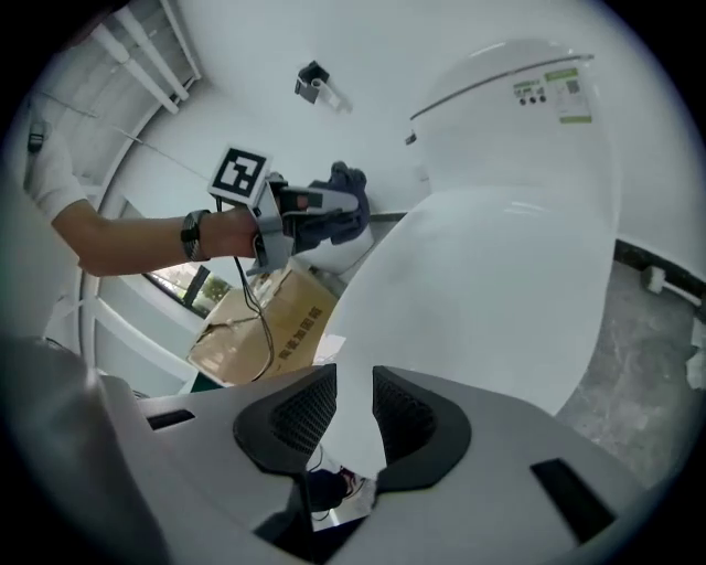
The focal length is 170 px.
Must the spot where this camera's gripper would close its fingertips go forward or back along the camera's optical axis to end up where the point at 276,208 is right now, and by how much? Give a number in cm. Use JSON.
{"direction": "forward", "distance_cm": 5.7}

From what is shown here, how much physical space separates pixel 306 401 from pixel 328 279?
1.458 metres

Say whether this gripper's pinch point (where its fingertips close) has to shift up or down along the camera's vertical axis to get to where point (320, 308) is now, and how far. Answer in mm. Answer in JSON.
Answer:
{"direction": "down", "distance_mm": 68}

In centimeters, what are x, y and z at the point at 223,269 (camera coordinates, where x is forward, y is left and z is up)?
(145.0, 136.7, 16.7)

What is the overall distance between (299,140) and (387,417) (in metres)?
1.782

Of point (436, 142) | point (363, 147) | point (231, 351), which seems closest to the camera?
point (436, 142)

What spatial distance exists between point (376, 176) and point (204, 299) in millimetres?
2502

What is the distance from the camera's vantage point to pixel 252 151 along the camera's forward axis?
14.2 cm

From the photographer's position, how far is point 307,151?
4.069 ft

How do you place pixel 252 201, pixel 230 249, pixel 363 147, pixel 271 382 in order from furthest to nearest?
pixel 363 147 → pixel 230 249 → pixel 252 201 → pixel 271 382

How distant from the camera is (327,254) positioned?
1.271 m

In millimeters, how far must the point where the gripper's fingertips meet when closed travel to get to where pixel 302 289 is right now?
758

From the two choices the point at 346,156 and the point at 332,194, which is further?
the point at 346,156

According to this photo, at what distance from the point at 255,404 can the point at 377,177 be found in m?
1.228

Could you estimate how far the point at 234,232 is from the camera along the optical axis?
0.170 meters

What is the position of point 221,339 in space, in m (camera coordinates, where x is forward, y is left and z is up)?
(0.687, 0.682, -0.271)

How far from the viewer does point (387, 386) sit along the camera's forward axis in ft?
0.283

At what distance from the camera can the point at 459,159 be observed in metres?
0.258

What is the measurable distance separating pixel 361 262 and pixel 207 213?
1.220m

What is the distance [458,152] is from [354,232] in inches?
10.93

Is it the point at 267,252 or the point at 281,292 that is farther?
the point at 281,292

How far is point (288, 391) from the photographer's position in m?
0.070

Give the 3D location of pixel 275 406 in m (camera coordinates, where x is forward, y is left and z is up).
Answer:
(0.057, 0.034, -0.050)

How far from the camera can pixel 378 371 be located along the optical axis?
0.316 ft

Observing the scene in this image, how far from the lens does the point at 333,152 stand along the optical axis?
3.399 ft

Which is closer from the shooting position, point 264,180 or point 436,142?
point 264,180

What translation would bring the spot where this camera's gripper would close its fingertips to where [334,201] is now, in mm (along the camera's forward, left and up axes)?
(100, 21, 166)
